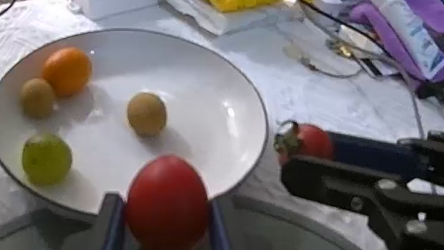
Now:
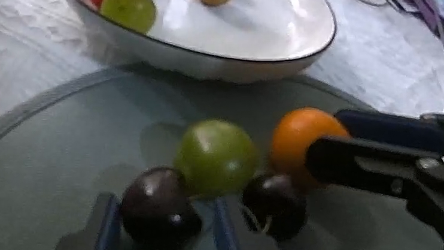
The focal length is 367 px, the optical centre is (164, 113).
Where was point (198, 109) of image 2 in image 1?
out of view
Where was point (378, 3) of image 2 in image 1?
[349, 72]
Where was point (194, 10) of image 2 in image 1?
[125, 139]
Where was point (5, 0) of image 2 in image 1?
out of view
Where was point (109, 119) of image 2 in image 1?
out of view
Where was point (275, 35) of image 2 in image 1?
[207, 152]
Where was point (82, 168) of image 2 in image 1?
out of view
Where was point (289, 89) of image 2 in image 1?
hidden
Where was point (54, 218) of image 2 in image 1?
out of view
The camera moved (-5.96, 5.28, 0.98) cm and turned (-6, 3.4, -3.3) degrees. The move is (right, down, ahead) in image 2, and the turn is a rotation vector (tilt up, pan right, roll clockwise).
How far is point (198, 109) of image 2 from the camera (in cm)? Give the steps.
Match in image 1: out of view, so can't triangulate
Depth ≈ 17.8 cm
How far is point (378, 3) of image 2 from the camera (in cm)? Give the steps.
Match in image 1: (349, 72)
Lens distortion: too large to triangulate
Depth ≈ 33.4 cm
